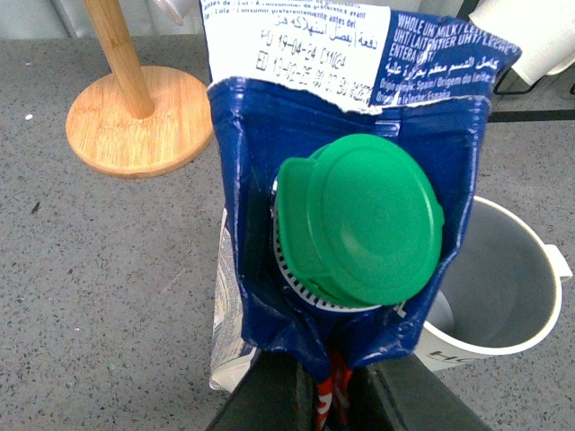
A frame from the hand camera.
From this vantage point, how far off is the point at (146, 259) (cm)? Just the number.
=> 25.9
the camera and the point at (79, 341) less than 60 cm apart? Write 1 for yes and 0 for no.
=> 1
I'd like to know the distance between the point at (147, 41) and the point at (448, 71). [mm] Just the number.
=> 408
